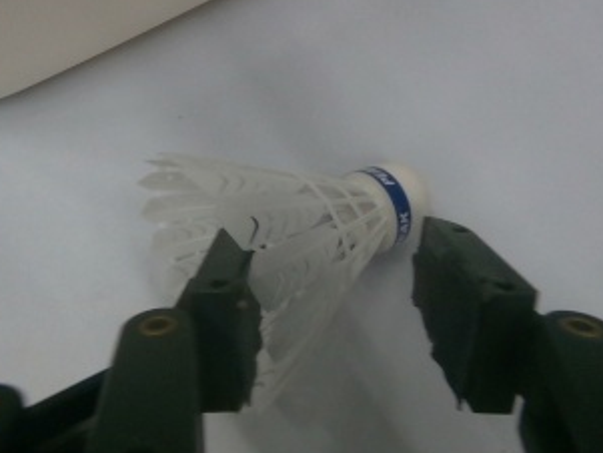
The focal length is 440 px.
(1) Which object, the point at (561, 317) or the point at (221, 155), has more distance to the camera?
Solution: point at (221, 155)
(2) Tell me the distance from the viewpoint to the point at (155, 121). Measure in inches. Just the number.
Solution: 5.8
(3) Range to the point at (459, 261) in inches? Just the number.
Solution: 3.2
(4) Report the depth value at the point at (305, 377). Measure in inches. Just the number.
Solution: 5.1
